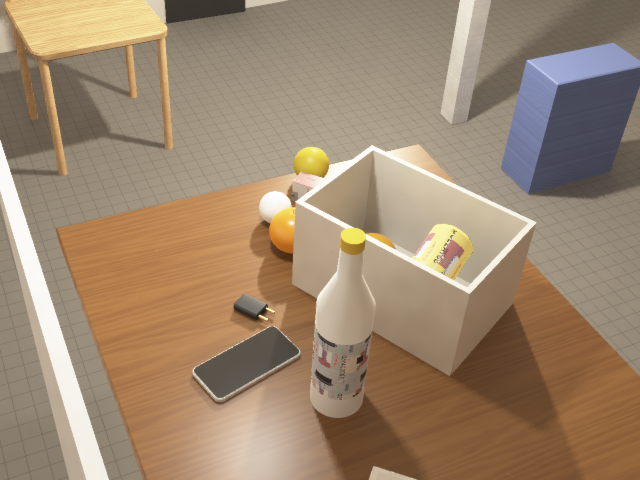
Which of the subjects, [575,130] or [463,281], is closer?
[463,281]

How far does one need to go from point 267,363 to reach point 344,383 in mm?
152

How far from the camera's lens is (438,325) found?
1189 mm

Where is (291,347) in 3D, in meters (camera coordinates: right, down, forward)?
(-0.043, 0.160, 1.245)

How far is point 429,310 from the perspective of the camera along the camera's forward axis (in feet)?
3.889

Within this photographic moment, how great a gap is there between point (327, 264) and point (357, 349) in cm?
23.0

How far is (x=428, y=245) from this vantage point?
1.235 metres

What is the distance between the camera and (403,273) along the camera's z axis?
1.180m

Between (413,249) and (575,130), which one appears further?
(575,130)

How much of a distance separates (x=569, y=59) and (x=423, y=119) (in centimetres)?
65.6

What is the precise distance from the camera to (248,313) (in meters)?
1.291

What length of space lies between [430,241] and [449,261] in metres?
0.043

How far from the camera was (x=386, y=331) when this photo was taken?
49.99 inches

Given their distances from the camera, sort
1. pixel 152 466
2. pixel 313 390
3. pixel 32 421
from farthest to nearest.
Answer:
pixel 32 421 > pixel 313 390 > pixel 152 466

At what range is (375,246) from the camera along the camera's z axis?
46.79 inches

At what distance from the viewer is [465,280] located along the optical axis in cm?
138.3

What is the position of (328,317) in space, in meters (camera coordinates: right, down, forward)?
(0.011, 0.097, 1.045)
